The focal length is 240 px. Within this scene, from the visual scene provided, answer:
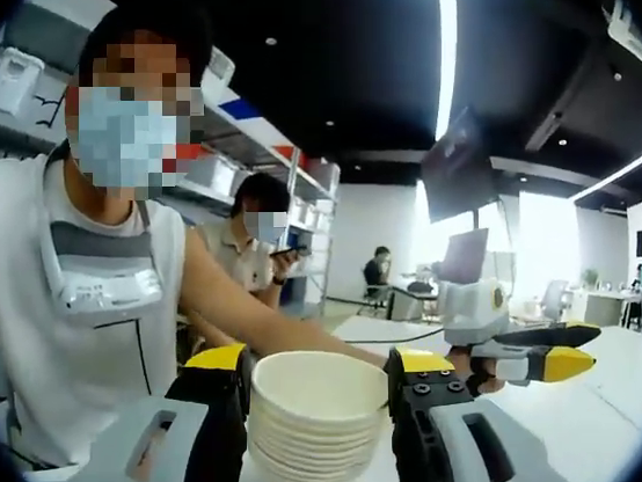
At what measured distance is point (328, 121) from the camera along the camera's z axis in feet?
10.649

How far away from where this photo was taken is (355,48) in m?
1.807

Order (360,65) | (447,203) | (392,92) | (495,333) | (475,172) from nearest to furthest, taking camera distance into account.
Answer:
(495,333) → (475,172) → (447,203) → (360,65) → (392,92)

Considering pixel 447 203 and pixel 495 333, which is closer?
pixel 495 333

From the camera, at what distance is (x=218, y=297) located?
0.423 m

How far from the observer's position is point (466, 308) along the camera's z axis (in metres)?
0.236

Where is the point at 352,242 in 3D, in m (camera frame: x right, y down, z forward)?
(0.661, 0.035, 5.070)

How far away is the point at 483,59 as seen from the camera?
5.025ft

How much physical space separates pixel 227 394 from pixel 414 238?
488.5 centimetres

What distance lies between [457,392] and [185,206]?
2005mm

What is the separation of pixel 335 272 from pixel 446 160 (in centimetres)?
431.4

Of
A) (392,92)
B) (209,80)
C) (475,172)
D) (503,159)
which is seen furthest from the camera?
(503,159)

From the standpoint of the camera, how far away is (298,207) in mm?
2643

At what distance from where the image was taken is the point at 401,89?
2.346 metres

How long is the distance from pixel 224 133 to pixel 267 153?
0.485 metres

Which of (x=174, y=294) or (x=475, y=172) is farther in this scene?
(x=475, y=172)

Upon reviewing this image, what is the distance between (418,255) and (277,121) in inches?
136.46

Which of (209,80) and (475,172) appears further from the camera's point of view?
(209,80)

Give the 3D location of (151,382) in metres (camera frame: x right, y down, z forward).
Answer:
(-0.287, 0.244, 0.291)

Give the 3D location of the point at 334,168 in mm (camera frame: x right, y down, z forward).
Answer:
(205, -1094, 3605)

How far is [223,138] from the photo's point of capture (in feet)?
5.819

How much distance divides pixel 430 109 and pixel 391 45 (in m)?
1.154

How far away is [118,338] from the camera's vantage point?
0.241 meters
